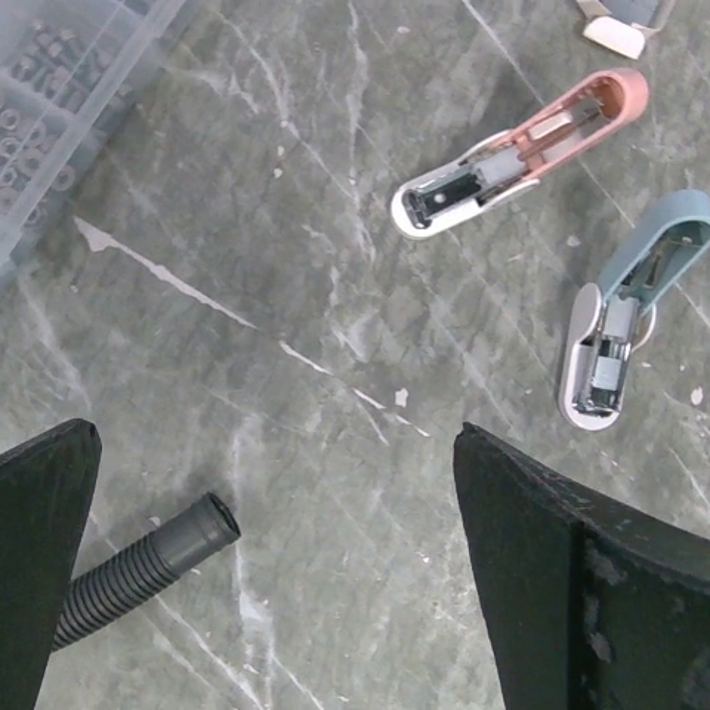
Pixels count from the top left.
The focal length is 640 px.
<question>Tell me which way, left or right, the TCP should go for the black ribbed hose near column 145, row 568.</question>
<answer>That's left.</answer>
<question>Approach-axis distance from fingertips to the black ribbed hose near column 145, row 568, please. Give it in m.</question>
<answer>Something like 0.022 meters.</answer>
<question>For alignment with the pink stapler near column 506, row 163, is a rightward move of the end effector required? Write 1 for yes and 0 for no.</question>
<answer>1</answer>
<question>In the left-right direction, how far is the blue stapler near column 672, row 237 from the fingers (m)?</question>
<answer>0.150 meters right, approximately.</answer>
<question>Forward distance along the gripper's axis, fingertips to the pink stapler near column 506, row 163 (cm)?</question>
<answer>16.9 centimeters from the fingertips.</answer>
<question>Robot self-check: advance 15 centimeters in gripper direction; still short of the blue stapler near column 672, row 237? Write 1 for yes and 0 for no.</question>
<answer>0</answer>
